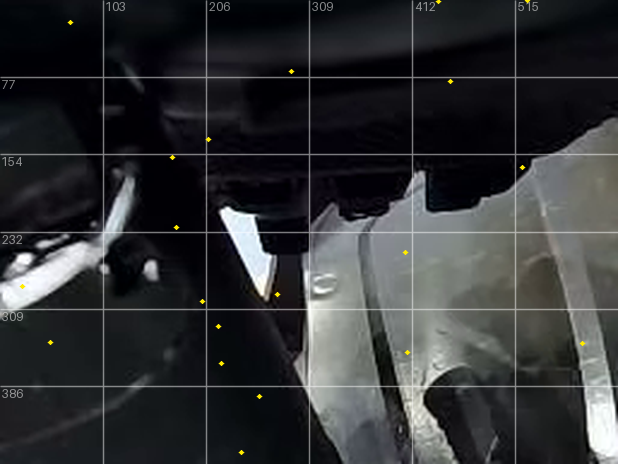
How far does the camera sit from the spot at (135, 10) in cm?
5.4 cm

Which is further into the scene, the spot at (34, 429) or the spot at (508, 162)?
the spot at (508, 162)

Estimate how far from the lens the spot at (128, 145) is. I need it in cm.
5.8 cm

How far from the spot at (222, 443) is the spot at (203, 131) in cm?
2.8 cm

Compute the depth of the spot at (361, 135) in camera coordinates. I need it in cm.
7.0 cm

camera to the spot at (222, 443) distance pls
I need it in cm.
5.9 cm

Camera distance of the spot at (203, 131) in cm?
6.7 cm

